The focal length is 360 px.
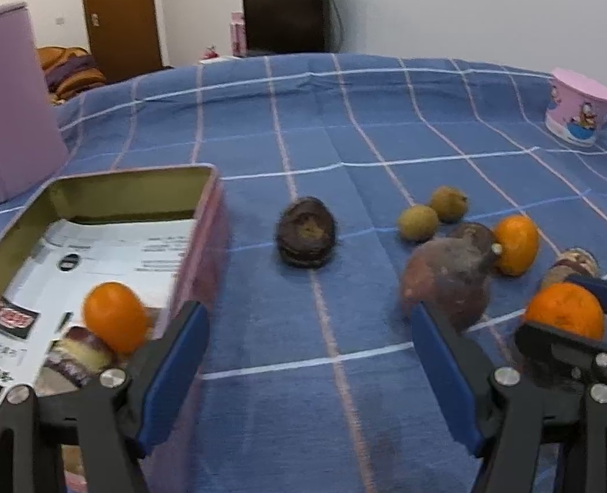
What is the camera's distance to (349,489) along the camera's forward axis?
0.117m

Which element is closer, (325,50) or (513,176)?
(513,176)

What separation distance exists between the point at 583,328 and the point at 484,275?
5.7cm

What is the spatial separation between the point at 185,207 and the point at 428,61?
38.9cm

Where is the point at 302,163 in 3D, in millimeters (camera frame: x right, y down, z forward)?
(-1, -75, 315)

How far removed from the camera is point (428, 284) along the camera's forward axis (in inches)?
6.13

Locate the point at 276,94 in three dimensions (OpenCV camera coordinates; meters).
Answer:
(-0.033, -0.182, 0.397)

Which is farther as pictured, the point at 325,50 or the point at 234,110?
the point at 325,50

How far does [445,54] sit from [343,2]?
2.059ft

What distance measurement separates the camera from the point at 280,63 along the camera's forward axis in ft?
1.338

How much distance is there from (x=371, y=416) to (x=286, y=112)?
0.345 metres

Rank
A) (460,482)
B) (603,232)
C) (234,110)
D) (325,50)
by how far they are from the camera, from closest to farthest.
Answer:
(460,482)
(603,232)
(234,110)
(325,50)

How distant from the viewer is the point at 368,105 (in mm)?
403

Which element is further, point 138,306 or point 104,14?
point 104,14

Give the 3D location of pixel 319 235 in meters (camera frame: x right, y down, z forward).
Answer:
(0.010, -0.006, 0.211)

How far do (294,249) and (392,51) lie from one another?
4.840ft

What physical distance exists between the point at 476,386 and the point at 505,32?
50.68 inches

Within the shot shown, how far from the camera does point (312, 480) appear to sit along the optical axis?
0.398 feet

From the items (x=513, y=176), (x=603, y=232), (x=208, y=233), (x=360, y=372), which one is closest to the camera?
(x=360, y=372)

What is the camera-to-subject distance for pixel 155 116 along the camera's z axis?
0.390 m

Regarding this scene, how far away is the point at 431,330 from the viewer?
97 millimetres

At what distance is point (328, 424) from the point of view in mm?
141

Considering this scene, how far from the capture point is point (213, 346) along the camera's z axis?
0.175 metres
